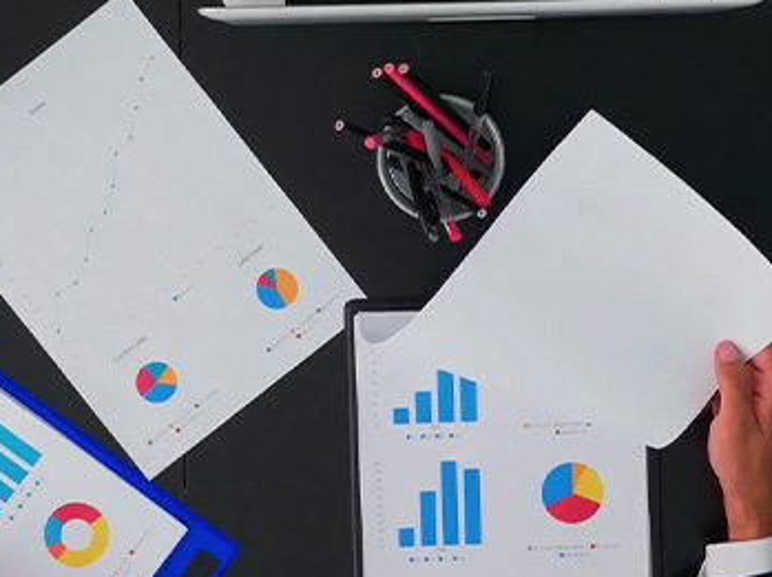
- How far into the scene is the pen holder at x=452, y=184, counting from the camera (m)?
- 0.993 m
- Depth to point x=264, y=118, please. (Unit: m)
- 1.028 m
- What's the distance from my viewpoint to the blank white paper at x=607, y=290 (m)?
- 0.993 m
- I'd like the distance from the camera to point x=607, y=111. (Unit: m)
- 1.036 m
